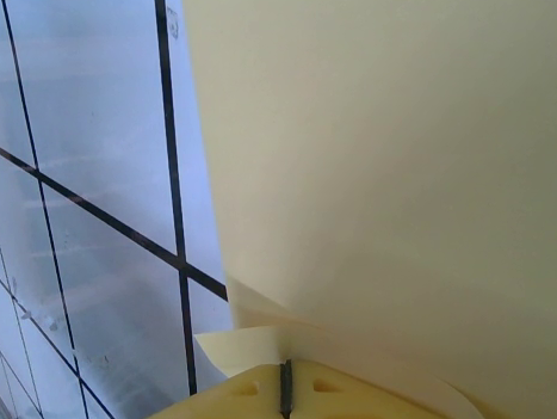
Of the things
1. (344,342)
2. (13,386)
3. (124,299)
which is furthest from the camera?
(13,386)

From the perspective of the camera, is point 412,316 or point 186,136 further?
point 186,136

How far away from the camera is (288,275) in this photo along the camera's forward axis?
0.088m

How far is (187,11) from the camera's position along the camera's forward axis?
8.9cm

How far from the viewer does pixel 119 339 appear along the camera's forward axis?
16.5 centimetres

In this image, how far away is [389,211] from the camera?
0.221ft

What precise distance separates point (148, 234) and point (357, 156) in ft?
0.246

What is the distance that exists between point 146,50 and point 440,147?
0.071m

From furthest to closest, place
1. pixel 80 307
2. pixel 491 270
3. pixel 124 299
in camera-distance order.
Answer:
pixel 80 307 → pixel 124 299 → pixel 491 270

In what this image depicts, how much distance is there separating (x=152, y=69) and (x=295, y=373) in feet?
0.229

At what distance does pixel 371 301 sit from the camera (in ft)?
0.244

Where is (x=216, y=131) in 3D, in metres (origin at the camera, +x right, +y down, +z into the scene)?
(-0.012, -0.015, 0.092)

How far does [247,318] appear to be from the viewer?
101 mm

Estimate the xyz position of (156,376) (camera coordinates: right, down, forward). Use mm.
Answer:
(-39, 53, 149)

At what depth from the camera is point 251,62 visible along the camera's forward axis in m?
0.080

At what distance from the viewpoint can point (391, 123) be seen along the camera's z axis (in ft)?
0.208

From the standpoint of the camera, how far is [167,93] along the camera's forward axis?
0.331ft

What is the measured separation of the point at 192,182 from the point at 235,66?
0.030 m

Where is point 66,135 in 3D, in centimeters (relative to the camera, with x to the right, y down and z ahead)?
(-6.8, -2.4, 15.1)

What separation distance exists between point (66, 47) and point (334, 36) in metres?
0.097

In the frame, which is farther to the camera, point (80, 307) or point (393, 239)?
point (80, 307)

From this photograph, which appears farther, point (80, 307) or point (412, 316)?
point (80, 307)

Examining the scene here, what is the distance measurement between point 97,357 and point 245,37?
159 mm
